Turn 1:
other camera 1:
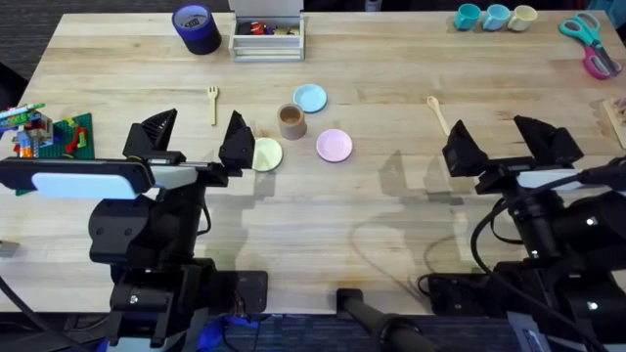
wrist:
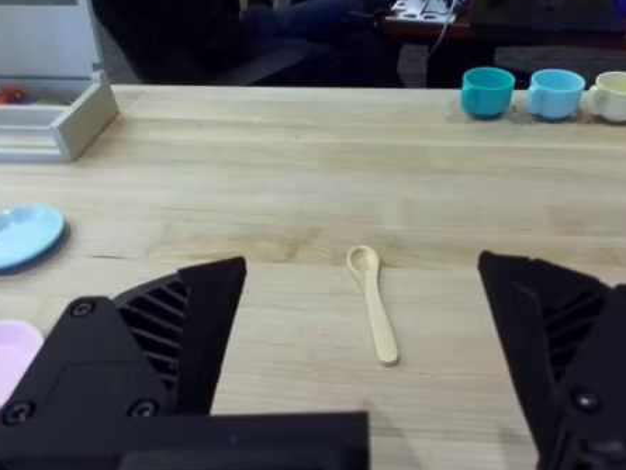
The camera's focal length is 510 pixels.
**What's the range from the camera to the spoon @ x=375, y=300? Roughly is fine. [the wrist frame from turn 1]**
The spoon @ x=375, y=300 sits 366 mm from the camera.

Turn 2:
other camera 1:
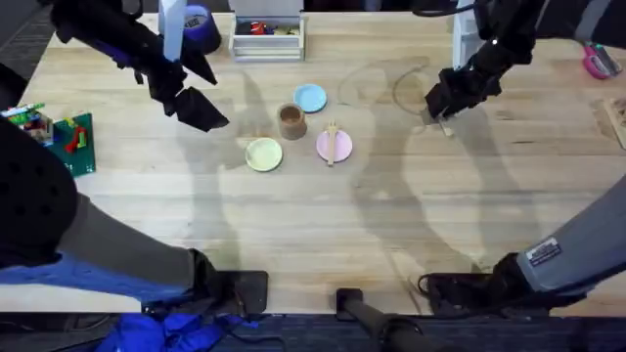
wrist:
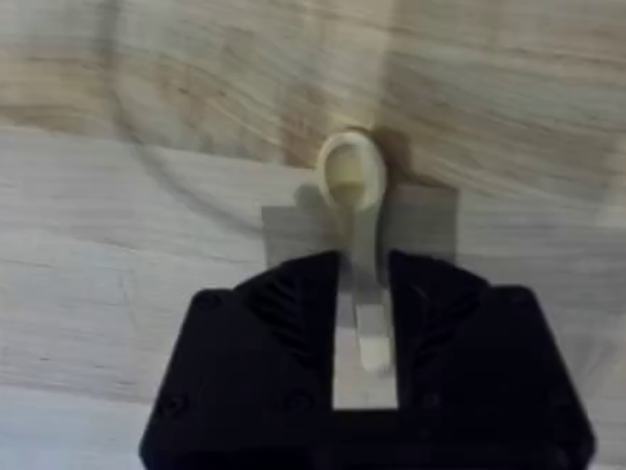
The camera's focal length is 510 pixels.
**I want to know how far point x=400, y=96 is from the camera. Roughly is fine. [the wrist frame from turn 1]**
Along the camera's viewing axis, point x=400, y=96 is 615 mm out.

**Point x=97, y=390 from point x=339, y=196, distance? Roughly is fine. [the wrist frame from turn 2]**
The segment joining point x=97, y=390 and point x=339, y=196 has a length of 161 mm.

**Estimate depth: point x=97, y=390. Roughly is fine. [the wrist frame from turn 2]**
The camera sees point x=97, y=390 at a depth of 260 mm.

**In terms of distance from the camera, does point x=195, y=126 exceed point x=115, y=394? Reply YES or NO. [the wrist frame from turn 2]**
NO.

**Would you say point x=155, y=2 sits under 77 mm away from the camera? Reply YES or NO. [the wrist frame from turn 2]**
NO.

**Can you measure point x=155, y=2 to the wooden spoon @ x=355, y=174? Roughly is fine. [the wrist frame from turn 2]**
As the crow flies, point x=155, y=2 to the wooden spoon @ x=355, y=174 is 85 mm.

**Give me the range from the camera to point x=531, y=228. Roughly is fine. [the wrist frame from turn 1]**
Point x=531, y=228 lies at roughly 415 mm from the camera.

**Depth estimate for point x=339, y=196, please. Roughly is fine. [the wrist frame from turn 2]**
Along the camera's viewing axis, point x=339, y=196 is 189 mm out.

